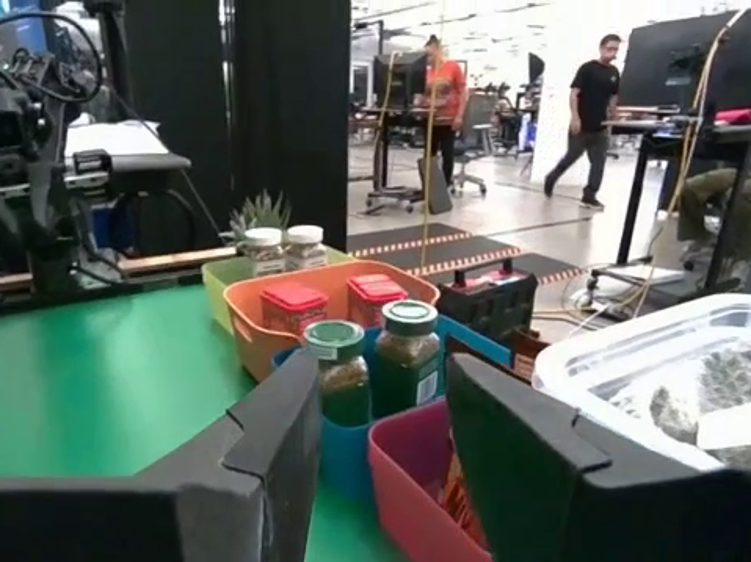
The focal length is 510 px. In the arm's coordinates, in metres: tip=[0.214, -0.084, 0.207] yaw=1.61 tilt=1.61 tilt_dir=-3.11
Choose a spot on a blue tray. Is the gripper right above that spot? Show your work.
Blue tray: pixel (347, 475)
Going straight down, the gripper lands: below the image
Offset right in the image: about -0.001 m
Offset up in the image: about 0.192 m
Image right, in the arm's axes = (cos(yaw), sin(yaw)) = (cos(1.61), sin(1.61)) = (-0.039, 0.999)
Image up, in the arm's axes = (-sin(yaw), cos(yaw)) = (-0.999, -0.039)
Move = offset right * image right + offset up * image up = -0.001 * (-0.039, 0.999) + 0.192 * (-0.999, -0.039) = (-0.192, -0.008) m
Target = tip + move = (0.214, -0.084) + (-0.192, -0.008) = (0.022, -0.092) m
Length of the move = sqrt((-0.192)^2 + (-0.008)^2) = 0.192 m
Lined up (within 0.02 m)? 0.192 >= 0.02, so no
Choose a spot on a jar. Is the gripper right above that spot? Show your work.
Jar: pixel (409, 346)
Going straight down, the gripper lands: below the image
Offset right in the image: about 0.046 m
Offset up in the image: about 0.261 m
Image right, in the arm's axes = (cos(yaw), sin(yaw)) = (cos(1.61), sin(1.61)) = (-0.039, 0.999)
Image up, in the arm's axes = (-sin(yaw), cos(yaw)) = (-0.999, -0.039)
Move = offset right * image right + offset up * image up = 0.046 * (-0.039, 0.999) + 0.261 * (-0.999, -0.039) = (-0.263, 0.036) m
Target = tip + move = (0.214, -0.084) + (-0.263, 0.036) = (-0.049, -0.048) m
Length of the move = sqrt((-0.263)^2 + 0.036^2) = 0.265 m
Lined up (within 0.02 m)? 0.265 >= 0.02, so no
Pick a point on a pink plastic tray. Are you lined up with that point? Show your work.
Pink plastic tray: pixel (409, 437)
Going straight down, the gripper lands: below the image
Offset right in the image: about 0.041 m
Offset up in the image: about 0.200 m
Image right, in the arm's axes = (cos(yaw), sin(yaw)) = (cos(1.61), sin(1.61)) = (-0.039, 0.999)
Image up, in the arm's axes = (-sin(yaw), cos(yaw)) = (-0.999, -0.039)
Move = offset right * image right + offset up * image up = 0.041 * (-0.039, 0.999) + 0.200 * (-0.999, -0.039) = (-0.201, 0.033) m
Target = tip + move = (0.214, -0.084) + (-0.201, 0.033) = (0.013, -0.051) m
Length of the move = sqrt((-0.201)^2 + 0.033^2) = 0.204 m
Lined up (within 0.02 m)? 0.204 >= 0.02, so no
